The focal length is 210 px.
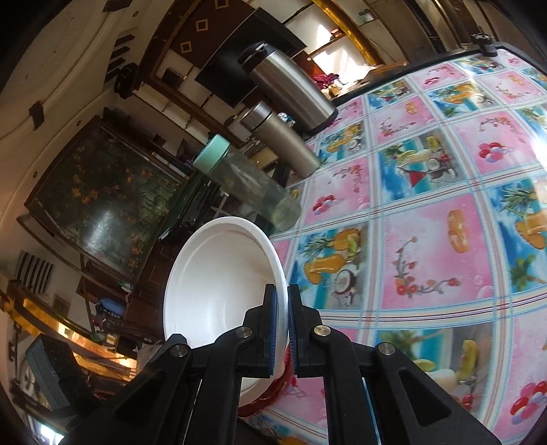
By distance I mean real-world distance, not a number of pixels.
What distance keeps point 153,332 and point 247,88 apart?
2.670 m

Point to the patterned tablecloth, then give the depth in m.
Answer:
(427,259), 0.182 m

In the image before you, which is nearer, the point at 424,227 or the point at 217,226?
the point at 217,226

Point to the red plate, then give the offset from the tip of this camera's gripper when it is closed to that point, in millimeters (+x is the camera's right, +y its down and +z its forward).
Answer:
(274,393), offset (-6, 140, 58)

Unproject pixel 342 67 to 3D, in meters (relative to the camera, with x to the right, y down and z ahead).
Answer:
(0.690, -1.823, 1.668)

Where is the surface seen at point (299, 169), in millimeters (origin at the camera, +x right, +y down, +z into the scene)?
(44, -143, 437)

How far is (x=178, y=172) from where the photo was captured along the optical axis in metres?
3.158

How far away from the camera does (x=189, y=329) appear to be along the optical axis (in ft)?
0.587

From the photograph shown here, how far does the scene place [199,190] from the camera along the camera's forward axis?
5.511 feet

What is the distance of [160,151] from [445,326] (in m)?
3.801

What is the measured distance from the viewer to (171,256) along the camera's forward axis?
8.677 ft

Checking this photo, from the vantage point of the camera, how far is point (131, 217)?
245.1 centimetres

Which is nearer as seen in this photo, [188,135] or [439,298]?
[439,298]

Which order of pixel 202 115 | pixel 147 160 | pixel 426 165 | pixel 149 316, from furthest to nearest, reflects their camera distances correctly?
pixel 147 160 > pixel 202 115 > pixel 149 316 > pixel 426 165

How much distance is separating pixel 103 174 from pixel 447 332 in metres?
3.525

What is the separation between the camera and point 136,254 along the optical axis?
2.420 meters

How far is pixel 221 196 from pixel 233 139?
3.973 ft

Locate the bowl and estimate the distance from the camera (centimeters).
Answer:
[222,280], 19.5 centimeters

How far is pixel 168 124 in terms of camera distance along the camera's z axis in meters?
2.739

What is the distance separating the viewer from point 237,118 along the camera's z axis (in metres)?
2.542
